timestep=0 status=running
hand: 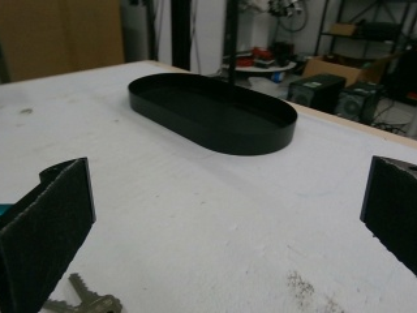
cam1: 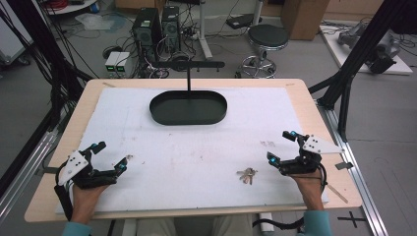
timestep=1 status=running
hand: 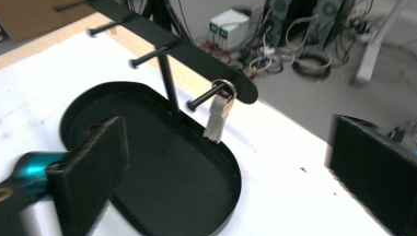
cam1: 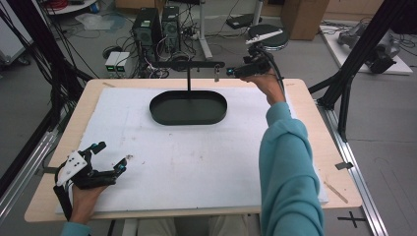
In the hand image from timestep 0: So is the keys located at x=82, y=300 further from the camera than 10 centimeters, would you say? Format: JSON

{"value": true}

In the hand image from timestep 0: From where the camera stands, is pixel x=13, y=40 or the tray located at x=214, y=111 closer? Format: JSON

{"value": "tray located at x=214, y=111"}

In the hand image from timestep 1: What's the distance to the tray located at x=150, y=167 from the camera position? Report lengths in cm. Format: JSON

{"value_cm": 33.0}

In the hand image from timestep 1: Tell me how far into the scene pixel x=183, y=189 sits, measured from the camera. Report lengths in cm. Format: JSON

{"value_cm": 31.2}

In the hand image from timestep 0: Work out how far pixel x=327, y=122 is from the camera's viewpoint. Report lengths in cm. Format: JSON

{"value_cm": 43.4}

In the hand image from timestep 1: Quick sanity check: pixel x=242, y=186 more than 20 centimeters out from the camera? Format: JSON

{"value": true}

